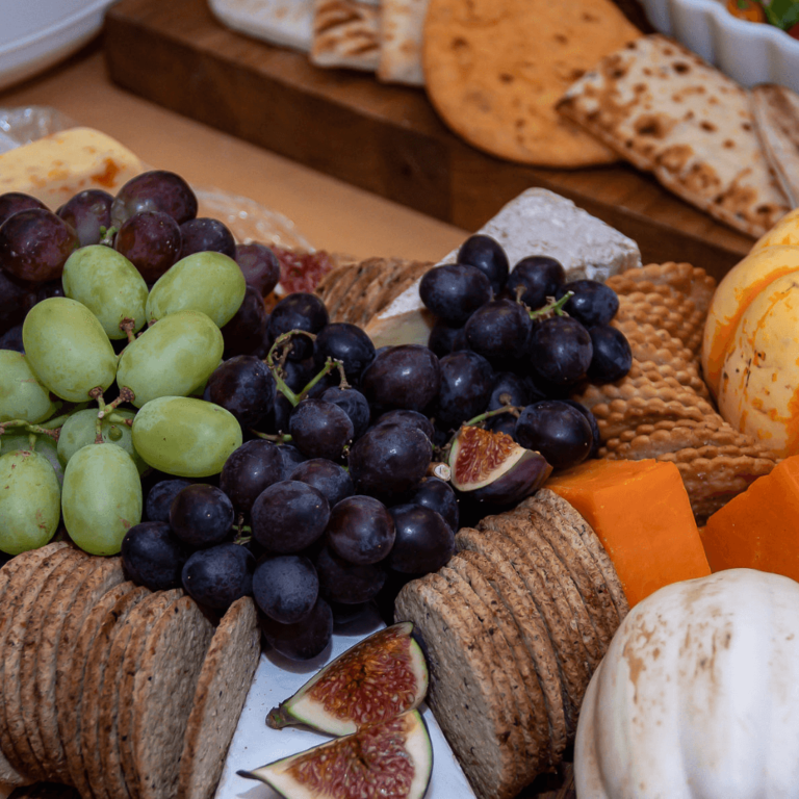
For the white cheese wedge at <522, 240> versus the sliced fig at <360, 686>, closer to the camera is the sliced fig.
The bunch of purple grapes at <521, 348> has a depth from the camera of 403 mm.
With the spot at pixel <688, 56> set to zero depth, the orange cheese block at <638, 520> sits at -262 mm.
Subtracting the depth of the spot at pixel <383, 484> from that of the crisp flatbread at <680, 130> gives 246 mm.
